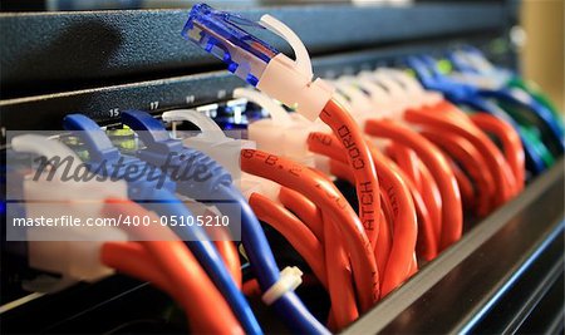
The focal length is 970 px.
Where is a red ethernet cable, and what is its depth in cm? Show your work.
Position in the image: (397, 207)
Edges: (332, 136), (408, 271)
Apparent size = √((408 − 332)² + (271 − 136)²) = 155 px
True size ≈ 4.2 cm
Depth = focal length × true size / apparent size = 970 × 4.2 / 155 = 26.3 cm
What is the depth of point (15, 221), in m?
0.235
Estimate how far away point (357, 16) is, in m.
0.353
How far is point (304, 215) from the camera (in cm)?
25.4
